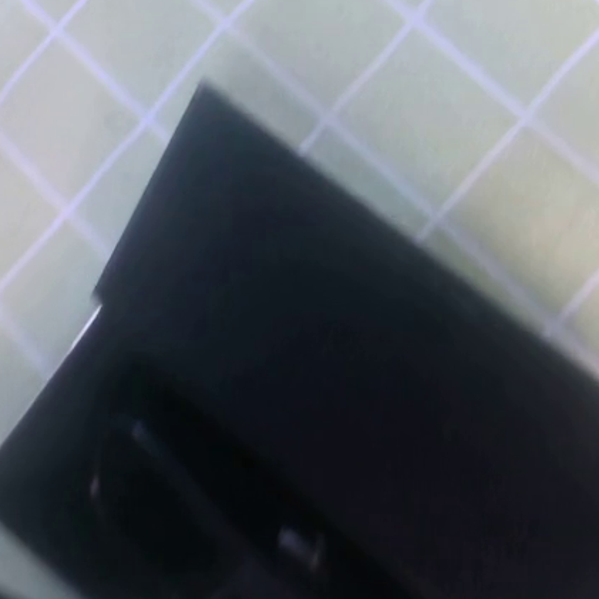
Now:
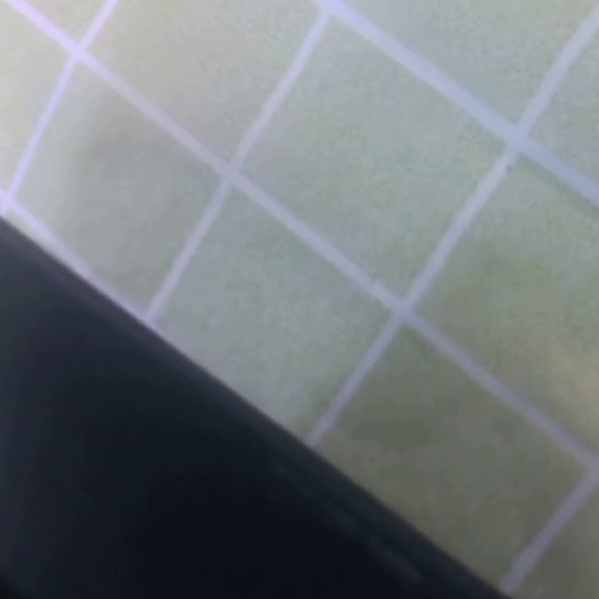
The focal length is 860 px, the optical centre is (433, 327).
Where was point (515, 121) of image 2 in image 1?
[524, 109]
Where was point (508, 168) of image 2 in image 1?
[517, 137]
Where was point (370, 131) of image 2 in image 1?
[427, 104]
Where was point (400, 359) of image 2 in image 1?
[432, 252]
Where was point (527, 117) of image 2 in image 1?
[532, 107]
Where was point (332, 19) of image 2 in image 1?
[409, 31]
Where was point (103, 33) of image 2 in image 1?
[238, 17]
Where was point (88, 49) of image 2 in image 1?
[225, 26]
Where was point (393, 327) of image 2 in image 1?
[429, 231]
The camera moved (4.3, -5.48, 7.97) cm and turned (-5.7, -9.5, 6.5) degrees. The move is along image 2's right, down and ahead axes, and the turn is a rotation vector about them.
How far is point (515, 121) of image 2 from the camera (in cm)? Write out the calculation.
In image 1: (524, 109)
Lens distortion: small
Without the rotation = (524, 109) rotated by (5.7, 9.5, -6.5) degrees = (645, -11)
Disparity in y = -11 − 121 = -132 px
Pixels from centre = -11 − 327 = -338 px
Depth = (focal length × move down − pixels from centre × move ahead) ÷ disparity = (860 × (-5.48) − (-338) × 7.97) ÷ (-132) = (-4712.8 − (-2693.86)) ÷ (-132) = -2018.94 ÷ (-132) = 15.3 cm
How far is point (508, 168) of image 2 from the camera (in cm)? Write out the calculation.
In image 1: (517, 137)
Lens distortion: small
Without the rotation = (517, 137) rotated by (5.7, 9.5, -6.5) degrees = (640, 21)
Disparity in y = 21 − 168 = -147 px
Pixels from centre = 21 − 327 = -306 px
Depth = (focal length × move down − pixels from centre × move ahead) ÷ disparity = (860 × (-5.48) − (-306) × 7.97) ÷ (-147) = (-4712.8 − (-2438.82)) ÷ (-147) = -2273.98 ÷ (-147) = 15.5 cm
